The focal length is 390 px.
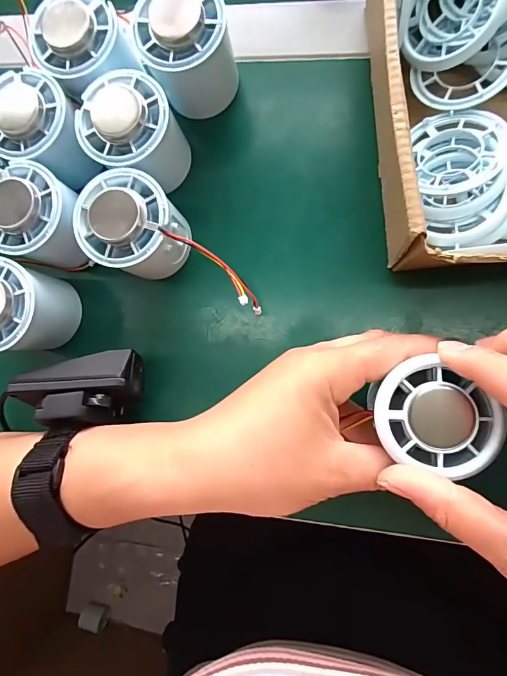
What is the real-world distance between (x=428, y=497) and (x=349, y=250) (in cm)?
14.9

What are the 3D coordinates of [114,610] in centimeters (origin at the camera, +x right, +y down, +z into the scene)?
(-33.7, 65.9, 97.2)

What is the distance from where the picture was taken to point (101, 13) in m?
0.223

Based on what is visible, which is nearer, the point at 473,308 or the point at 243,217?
the point at 473,308

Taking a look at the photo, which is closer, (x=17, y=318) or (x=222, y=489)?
(x=222, y=489)

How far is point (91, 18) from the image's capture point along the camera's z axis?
0.715 ft

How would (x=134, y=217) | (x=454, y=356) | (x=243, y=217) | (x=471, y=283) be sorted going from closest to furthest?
(x=454, y=356)
(x=134, y=217)
(x=471, y=283)
(x=243, y=217)

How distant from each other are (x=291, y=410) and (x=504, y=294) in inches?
6.04

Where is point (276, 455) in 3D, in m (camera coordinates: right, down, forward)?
(0.011, 0.051, 0.175)

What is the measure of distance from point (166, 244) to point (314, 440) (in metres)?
0.135

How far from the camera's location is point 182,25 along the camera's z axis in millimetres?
211

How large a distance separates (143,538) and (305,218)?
39.42 inches

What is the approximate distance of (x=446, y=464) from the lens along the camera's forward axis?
0.603 ft

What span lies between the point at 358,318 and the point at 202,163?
0.485 ft

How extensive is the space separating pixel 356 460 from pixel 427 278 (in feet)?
0.400

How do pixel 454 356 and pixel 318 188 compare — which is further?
pixel 318 188

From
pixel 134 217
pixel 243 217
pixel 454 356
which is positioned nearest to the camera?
pixel 454 356

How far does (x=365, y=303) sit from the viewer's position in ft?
0.807

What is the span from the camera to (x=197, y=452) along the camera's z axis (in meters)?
0.183

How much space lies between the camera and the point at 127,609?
3.206 ft

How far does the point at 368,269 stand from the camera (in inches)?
9.67

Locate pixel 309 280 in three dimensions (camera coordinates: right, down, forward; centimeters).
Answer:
(3.6, -3.8, 25.3)

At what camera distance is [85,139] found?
8.71 inches
